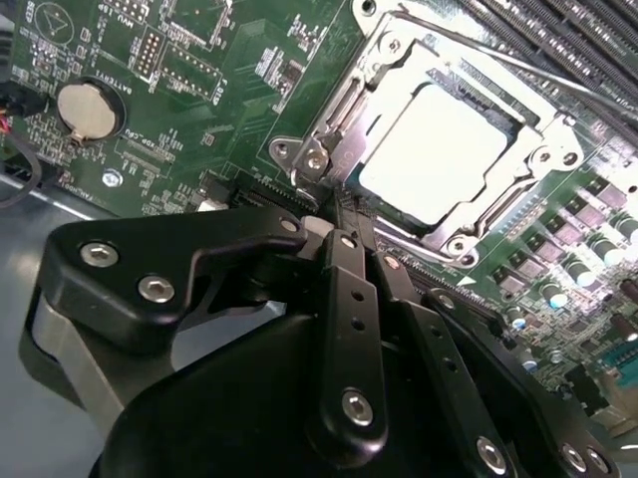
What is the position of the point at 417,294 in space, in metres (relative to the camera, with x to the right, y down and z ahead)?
(0.029, 0.017, 0.116)

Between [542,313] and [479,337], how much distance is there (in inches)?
4.22

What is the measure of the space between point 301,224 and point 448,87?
0.228 feet

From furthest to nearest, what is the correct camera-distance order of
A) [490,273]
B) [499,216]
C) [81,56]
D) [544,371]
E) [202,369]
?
[544,371] → [490,273] → [499,216] → [81,56] → [202,369]

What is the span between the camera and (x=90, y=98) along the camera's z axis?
0.444 ft

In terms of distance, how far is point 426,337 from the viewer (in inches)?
3.51

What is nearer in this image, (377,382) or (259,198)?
(377,382)

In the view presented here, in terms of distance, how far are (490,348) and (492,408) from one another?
0.015 m

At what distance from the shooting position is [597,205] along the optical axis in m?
0.155

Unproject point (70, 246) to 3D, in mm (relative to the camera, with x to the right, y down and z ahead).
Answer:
(-44, 2, 69)

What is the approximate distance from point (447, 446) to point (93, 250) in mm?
71

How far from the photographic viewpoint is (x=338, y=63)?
0.437 ft

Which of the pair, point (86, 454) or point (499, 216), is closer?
point (499, 216)

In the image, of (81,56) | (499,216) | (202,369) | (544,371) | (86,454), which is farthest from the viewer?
(86,454)

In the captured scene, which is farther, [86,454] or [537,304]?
[86,454]

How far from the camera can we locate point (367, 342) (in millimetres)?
79

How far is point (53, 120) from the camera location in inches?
5.77

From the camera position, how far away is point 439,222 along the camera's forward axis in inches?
6.24

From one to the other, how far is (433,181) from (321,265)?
6.3 cm

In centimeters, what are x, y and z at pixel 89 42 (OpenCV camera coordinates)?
(-7.7, -6.6, 13.2)

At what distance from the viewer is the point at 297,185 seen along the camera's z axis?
153 millimetres

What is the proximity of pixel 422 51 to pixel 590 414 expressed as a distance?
7.51 inches

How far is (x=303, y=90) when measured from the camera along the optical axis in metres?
0.138
